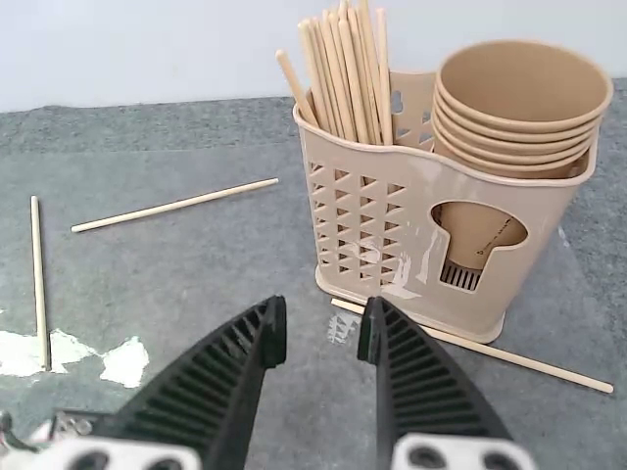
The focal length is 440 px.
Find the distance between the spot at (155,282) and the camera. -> 0.360 m
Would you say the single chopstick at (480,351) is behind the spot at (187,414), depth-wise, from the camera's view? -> Yep
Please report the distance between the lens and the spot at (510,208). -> 0.208 m
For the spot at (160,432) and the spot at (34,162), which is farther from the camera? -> The spot at (34,162)
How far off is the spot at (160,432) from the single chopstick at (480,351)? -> 0.269 m
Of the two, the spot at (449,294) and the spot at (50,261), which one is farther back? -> The spot at (50,261)
